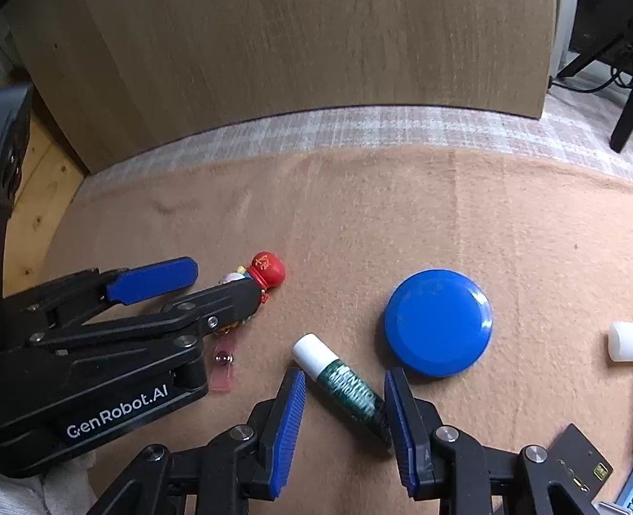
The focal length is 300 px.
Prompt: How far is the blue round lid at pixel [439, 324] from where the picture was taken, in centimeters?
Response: Around 11.9 centimeters

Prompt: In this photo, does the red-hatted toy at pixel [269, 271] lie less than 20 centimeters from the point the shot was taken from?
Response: Yes

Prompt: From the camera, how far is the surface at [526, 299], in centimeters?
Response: Around 12.2 centimeters

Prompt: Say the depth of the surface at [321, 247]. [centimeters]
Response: Around 16.7 centimeters

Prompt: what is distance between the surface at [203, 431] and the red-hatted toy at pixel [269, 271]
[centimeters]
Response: Around 9.7 centimeters

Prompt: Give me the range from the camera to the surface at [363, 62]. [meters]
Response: Around 0.192 meters

